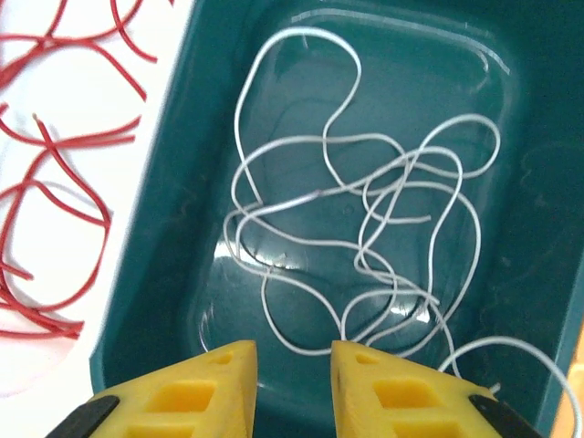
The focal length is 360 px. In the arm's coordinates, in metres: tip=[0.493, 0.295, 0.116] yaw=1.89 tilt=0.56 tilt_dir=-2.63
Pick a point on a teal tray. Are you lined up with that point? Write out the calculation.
Teal tray: pixel (504, 61)
Going straight down, the gripper lands at: (315, 307)
Offset right in the image ≈ 0.098 m
Offset up in the image ≈ 0.124 m
Image right, in the arm's axes = (cos(yaw), sin(yaw)) = (cos(1.89), sin(1.89)) = (-0.314, 0.949)
Image up, in the arm's axes = (-sin(yaw), cos(yaw)) = (-0.949, -0.314)
Move = offset right × image right + offset up × image up = 0.098 × (-0.314, 0.949) + 0.124 × (-0.949, -0.314) = (-0.148, 0.054) m
Target = tip + move = (0.493, 0.295) + (-0.148, 0.054) = (0.345, 0.349) m
Length of the move = √((-0.148)² + 0.054²) = 0.158 m
Lined up (within 0.02 m)? 0.158 ≥ 0.02, so no
